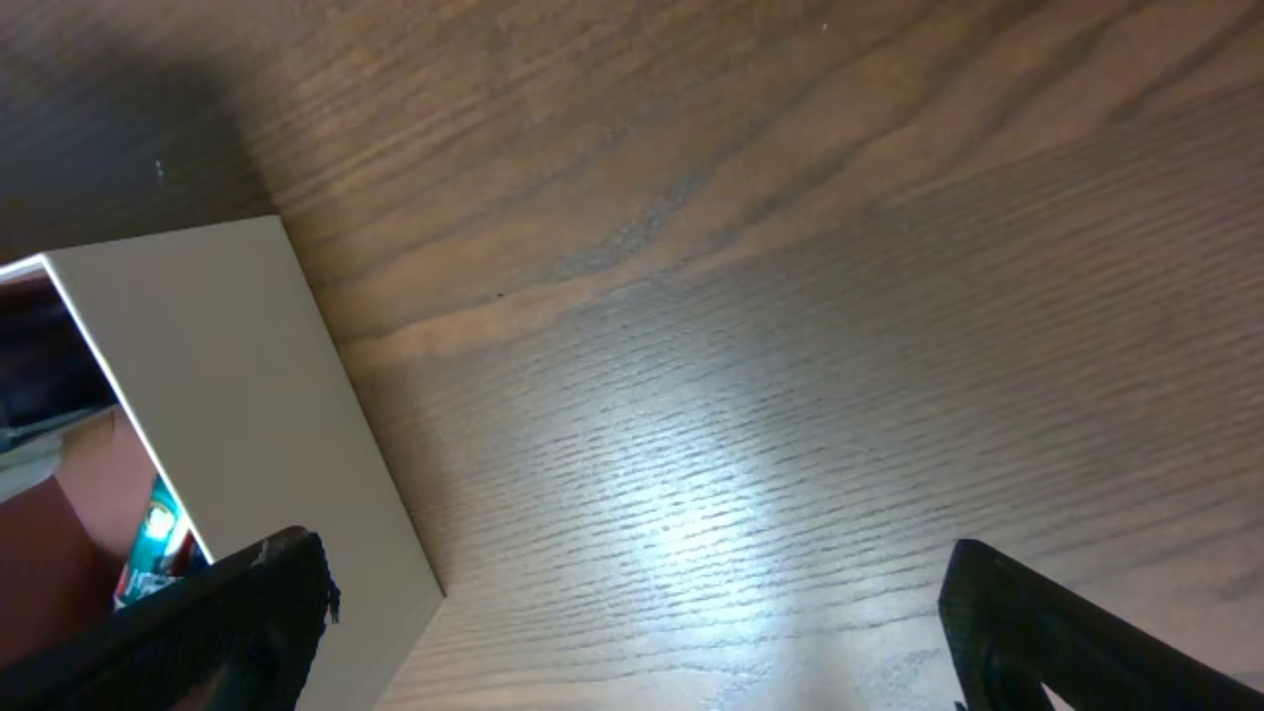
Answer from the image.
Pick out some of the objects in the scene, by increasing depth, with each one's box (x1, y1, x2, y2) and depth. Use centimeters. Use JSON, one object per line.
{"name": "white box", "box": [0, 217, 442, 709], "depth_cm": 21.5}
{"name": "teal plastic packet", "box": [115, 476, 201, 608], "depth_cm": 29.8}

